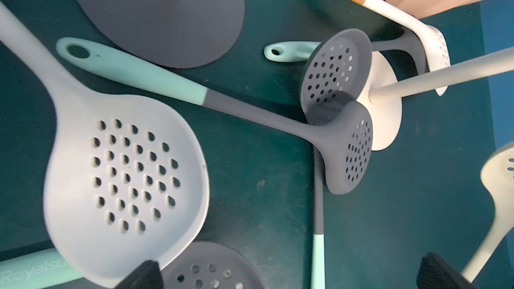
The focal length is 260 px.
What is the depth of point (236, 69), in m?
0.251
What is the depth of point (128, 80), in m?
0.188
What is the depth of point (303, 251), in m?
0.274
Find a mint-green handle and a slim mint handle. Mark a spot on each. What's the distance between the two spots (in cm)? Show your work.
Mint-green handle: pixel (109, 63), depth ≈ 17.9 cm
Slim mint handle: pixel (286, 51), depth ≈ 27.5 cm
Offset in the image plane ≈ 12.5 cm
Depth offset = 27.5 − 17.9 = 9.6 cm
Total distance = √(offset in the image plane² + depth offset²) = √(12.5² + 9.6²) = 15.8 cm
